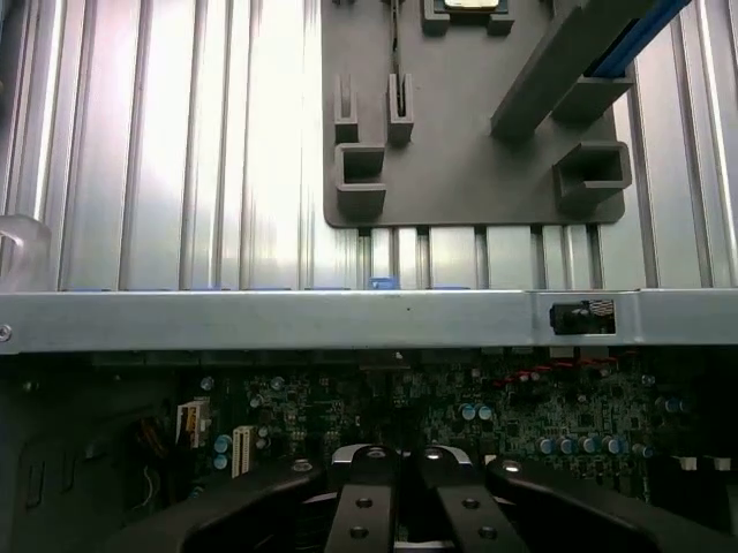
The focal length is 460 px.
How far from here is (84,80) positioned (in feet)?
1.053

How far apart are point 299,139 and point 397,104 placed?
73 millimetres

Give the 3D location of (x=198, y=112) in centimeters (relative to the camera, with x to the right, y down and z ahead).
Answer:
(-12.0, -12.1, 32.0)

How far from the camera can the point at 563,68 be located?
0.240m

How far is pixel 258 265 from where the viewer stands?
0.998 ft

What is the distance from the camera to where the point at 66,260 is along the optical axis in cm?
29.9

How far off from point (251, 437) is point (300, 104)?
22.7 centimetres

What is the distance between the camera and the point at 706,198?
0.324 meters

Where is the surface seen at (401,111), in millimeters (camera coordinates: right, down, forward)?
(22, -113, 298)

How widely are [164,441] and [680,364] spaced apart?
0.988 feet

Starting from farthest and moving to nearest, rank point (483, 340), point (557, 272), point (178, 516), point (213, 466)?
point (557, 272) → point (213, 466) → point (483, 340) → point (178, 516)

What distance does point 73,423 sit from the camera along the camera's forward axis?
17.0cm

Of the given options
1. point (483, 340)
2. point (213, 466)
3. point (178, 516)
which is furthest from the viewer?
point (213, 466)

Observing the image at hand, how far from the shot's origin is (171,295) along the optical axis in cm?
13.1

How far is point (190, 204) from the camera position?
0.309 metres

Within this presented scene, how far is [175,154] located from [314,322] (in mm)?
240

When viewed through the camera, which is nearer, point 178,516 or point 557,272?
point 178,516

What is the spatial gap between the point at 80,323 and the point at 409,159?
238 millimetres

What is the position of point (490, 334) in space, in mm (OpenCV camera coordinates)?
(36, 15, 132)

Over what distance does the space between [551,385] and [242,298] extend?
0.714ft

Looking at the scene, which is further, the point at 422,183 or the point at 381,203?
the point at 422,183

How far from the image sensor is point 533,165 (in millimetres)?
318
